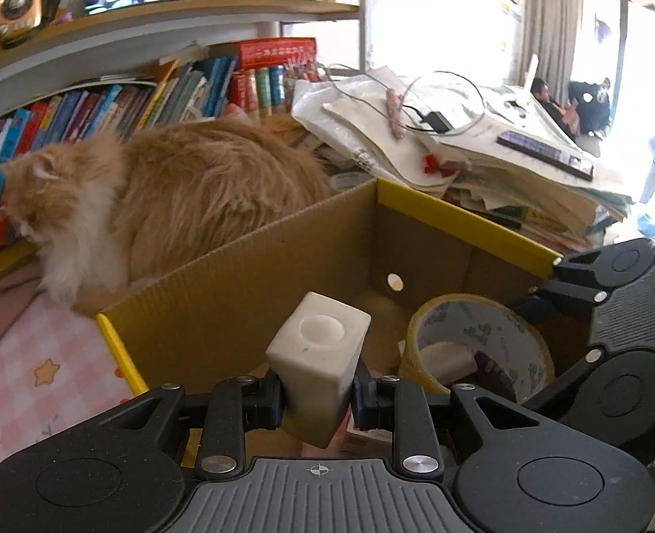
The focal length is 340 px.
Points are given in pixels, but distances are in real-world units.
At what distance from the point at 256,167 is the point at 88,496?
0.324 m

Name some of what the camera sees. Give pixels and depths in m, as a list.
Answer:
- white block [320, 359]: 0.105 m

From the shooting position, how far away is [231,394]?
0.087 meters

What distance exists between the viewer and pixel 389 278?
31.4cm

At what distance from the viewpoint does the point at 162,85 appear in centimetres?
46.1

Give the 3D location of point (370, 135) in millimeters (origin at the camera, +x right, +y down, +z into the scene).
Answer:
(65, -198, 492)

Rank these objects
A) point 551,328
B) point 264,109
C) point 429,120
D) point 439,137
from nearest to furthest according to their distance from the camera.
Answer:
1. point 551,328
2. point 439,137
3. point 429,120
4. point 264,109

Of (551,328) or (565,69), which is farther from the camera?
(565,69)

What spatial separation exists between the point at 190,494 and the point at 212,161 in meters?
0.306

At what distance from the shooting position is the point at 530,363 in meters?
0.173

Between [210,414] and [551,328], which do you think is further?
[551,328]

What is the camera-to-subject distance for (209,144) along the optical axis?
323 millimetres

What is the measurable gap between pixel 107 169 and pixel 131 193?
56mm

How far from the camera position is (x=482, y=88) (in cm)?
167.9

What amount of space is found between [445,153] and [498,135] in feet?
0.295

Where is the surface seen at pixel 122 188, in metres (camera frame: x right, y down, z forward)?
(-0.221, -0.087, 0.319)

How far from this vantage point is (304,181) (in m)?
0.366

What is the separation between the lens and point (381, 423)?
9.5 cm
